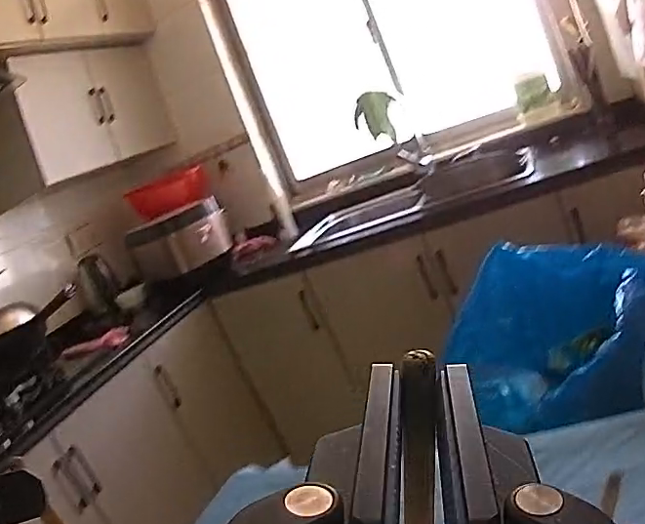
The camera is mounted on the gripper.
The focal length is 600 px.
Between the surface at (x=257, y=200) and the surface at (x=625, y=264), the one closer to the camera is the surface at (x=625, y=264).
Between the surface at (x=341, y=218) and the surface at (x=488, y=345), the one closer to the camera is the surface at (x=488, y=345).
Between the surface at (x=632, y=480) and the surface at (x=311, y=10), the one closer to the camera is the surface at (x=632, y=480).
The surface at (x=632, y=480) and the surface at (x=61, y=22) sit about 2.01 metres from each other.
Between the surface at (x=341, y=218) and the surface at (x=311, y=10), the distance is 0.81 metres.
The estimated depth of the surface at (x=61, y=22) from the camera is 1.77 metres.
